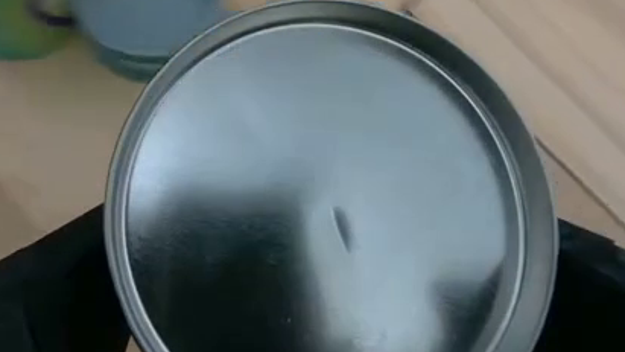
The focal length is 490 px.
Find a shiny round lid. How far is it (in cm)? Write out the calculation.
Location: (318, 212)
Edges: (110, 198), (520, 198)
Span in pixels = 520 - 110 = 410 px
Actual span: about 6.2 cm
Distance from the camera = focal length * actual span / span in pixels = 490 * 6.2 / 410 = 7.4 cm
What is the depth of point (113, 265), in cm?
6.6
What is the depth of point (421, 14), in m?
0.282
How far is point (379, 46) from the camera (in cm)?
8.1
